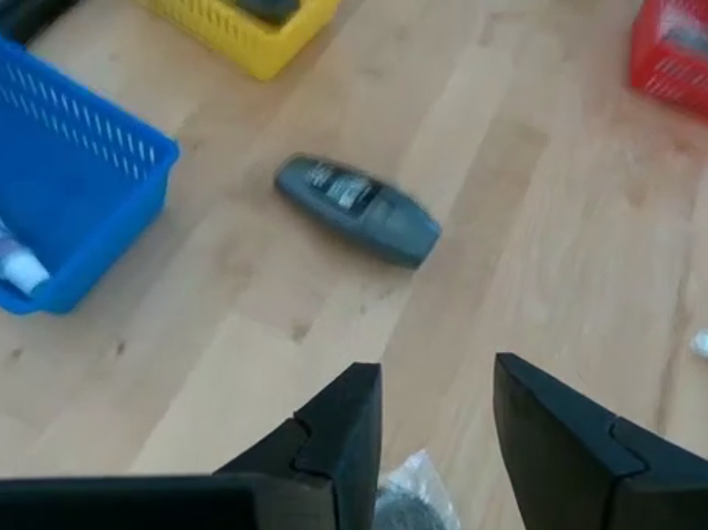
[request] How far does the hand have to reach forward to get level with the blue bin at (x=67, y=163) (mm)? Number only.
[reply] 212
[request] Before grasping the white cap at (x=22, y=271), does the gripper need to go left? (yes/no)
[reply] yes
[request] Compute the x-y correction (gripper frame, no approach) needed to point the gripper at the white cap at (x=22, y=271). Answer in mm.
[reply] left: 202; down: 27
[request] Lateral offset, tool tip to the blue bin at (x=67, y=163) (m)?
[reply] left: 0.207
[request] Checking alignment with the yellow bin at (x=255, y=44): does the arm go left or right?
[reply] left
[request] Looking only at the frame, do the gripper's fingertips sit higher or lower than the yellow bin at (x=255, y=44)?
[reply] lower
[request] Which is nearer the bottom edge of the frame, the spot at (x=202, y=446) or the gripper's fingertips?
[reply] the spot at (x=202, y=446)
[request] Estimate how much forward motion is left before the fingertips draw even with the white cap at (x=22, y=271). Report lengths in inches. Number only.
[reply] 5.8
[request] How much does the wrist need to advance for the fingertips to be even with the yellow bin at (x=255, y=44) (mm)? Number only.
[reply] 272
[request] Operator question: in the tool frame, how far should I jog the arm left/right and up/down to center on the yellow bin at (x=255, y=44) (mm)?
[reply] left: 100; up: 92
